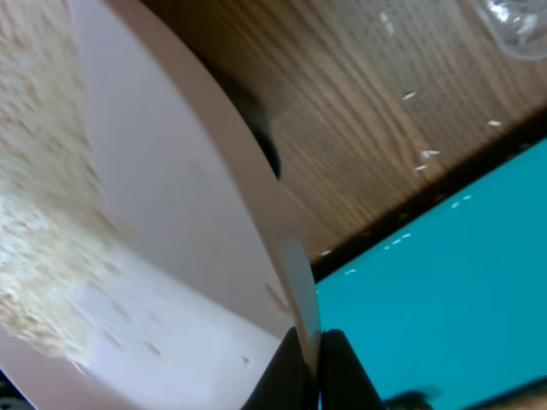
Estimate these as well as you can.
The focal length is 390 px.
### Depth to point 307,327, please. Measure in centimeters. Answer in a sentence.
The camera is 8.0 cm from point 307,327.

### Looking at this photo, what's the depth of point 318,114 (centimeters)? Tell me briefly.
Approximately 19.9 cm.

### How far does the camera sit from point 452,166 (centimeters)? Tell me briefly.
21.4 cm or so.

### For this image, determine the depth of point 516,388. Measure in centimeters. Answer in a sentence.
I'd say 36.8 cm.

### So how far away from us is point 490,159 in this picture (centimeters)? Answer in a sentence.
It's 21.0 cm away.

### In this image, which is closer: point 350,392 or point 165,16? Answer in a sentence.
The closer one is point 350,392.

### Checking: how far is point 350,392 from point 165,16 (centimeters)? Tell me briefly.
~16.9 cm

